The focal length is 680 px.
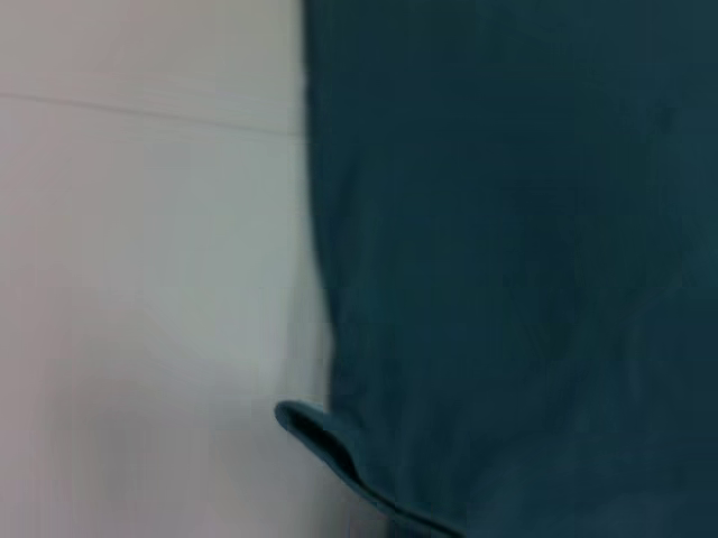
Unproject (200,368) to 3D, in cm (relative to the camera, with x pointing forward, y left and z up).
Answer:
(29.9, 6.6, -4.1)

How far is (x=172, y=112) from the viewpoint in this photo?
0.354 m

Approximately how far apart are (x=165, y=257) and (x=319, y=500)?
0.424 ft

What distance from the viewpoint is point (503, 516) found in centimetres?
29.6

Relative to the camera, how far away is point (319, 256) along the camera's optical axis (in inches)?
13.34

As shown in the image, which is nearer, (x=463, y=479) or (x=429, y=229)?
(x=463, y=479)

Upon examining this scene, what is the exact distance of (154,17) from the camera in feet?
1.244

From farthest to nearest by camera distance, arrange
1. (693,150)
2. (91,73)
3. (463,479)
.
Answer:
(693,150), (91,73), (463,479)

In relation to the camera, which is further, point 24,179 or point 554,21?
point 554,21

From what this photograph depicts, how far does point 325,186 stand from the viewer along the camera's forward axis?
359 mm

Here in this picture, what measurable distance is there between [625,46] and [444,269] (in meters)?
0.240

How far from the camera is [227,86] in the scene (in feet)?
1.217

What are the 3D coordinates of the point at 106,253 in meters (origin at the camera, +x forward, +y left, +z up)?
(0.311, 0.111, 0.009)

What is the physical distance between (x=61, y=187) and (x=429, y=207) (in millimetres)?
183

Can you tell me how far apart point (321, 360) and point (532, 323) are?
0.114 metres

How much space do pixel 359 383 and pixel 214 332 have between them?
0.229ft

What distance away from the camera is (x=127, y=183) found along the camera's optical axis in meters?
0.329

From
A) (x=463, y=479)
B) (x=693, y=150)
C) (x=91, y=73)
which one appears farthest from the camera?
(x=693, y=150)

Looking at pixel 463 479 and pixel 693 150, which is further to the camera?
pixel 693 150

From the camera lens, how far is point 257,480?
0.284m

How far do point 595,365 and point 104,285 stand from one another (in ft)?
0.790

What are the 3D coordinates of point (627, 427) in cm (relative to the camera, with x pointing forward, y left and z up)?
(33.7, -13.5, -7.5)

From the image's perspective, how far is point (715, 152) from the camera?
0.448 m
